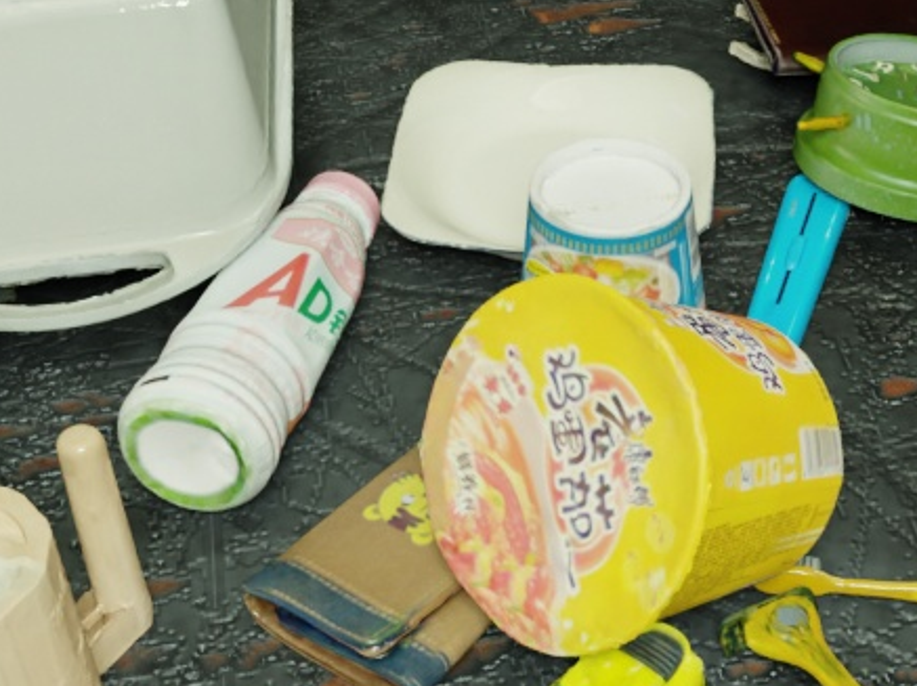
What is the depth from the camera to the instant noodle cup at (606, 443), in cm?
73.6
